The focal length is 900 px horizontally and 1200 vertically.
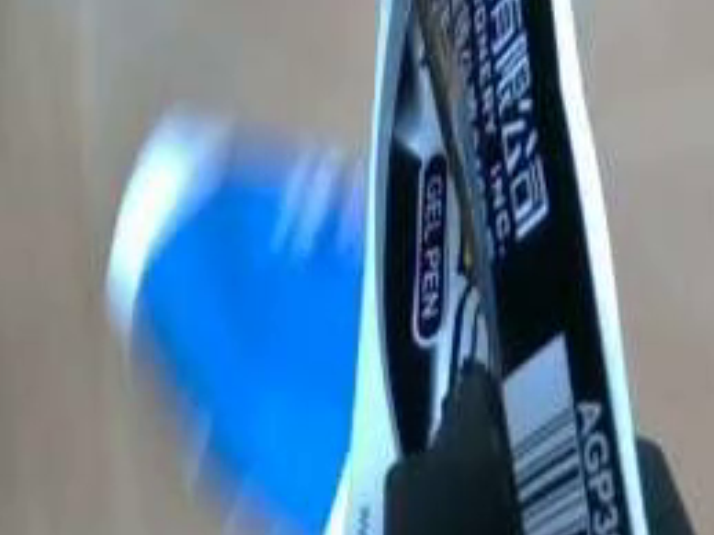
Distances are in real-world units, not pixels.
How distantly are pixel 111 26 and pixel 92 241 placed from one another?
0.099 meters

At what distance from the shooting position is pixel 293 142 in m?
0.382

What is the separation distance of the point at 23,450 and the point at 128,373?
41mm

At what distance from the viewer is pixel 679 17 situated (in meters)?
0.403

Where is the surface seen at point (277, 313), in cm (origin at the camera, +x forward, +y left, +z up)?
(27.4, 2.4, -1.1)

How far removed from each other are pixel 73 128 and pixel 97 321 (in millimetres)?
82

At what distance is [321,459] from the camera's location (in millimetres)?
252

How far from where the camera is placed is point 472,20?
116 millimetres

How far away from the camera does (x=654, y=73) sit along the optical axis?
387mm

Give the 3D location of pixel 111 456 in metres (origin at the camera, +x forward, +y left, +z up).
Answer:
(0.313, 0.086, -0.050)

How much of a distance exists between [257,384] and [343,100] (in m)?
0.158

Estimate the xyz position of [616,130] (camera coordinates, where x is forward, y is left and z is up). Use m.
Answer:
(0.372, -0.109, 0.042)

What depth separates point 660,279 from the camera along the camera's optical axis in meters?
0.332

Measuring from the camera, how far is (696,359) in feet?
1.030

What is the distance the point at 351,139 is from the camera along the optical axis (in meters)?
0.385

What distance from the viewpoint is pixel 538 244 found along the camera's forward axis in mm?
104
